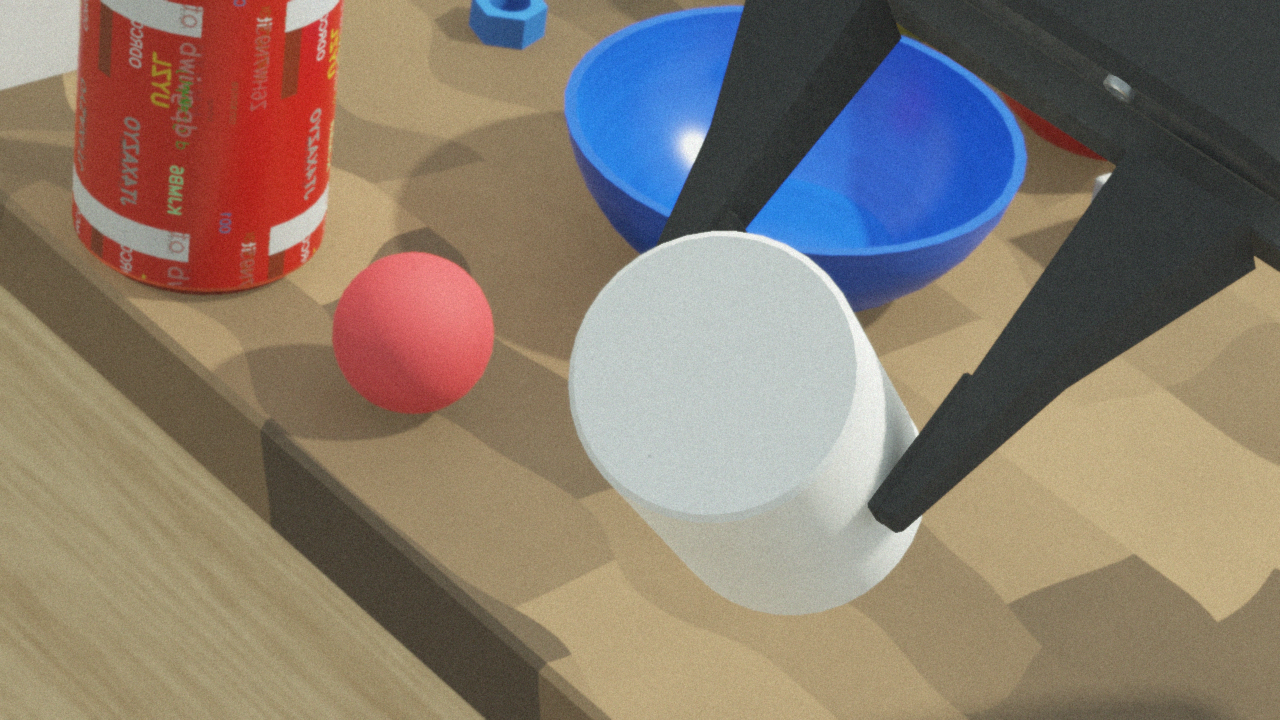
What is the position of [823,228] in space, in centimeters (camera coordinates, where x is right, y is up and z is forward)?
(5.0, 3.6, 100.3)

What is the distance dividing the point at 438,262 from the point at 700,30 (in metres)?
0.146

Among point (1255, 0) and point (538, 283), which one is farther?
point (538, 283)

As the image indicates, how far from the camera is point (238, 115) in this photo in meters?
0.915

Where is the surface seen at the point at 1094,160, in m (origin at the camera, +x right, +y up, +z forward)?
(0.130, 0.057, 1.057)

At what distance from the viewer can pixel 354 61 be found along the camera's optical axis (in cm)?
105.3

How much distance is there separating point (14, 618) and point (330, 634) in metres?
0.172

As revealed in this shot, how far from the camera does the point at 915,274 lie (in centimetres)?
94.2

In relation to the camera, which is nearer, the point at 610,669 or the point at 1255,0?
the point at 1255,0

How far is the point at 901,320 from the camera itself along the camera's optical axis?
978 mm

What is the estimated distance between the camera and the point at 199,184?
3.033 feet

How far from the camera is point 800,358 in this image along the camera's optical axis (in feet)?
1.673

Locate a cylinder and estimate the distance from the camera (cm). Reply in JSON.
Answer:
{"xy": [743, 419], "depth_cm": 50.9}

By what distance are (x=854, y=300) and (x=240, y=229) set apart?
157 mm

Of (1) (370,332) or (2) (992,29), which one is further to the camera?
(1) (370,332)

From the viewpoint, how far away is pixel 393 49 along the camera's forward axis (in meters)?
1.061

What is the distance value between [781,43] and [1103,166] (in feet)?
1.703

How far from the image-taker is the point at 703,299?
1.689ft
